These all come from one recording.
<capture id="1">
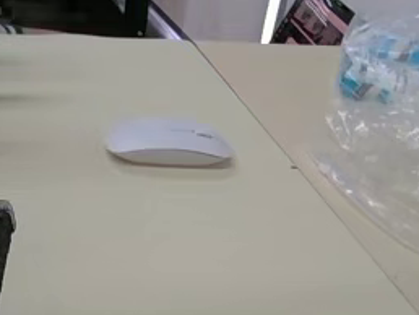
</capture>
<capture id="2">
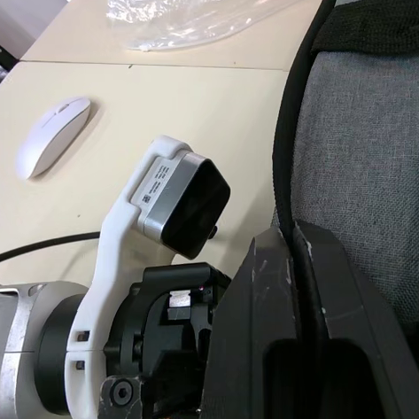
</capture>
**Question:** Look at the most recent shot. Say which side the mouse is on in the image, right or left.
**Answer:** left

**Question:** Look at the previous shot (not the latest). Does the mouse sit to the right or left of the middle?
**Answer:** left

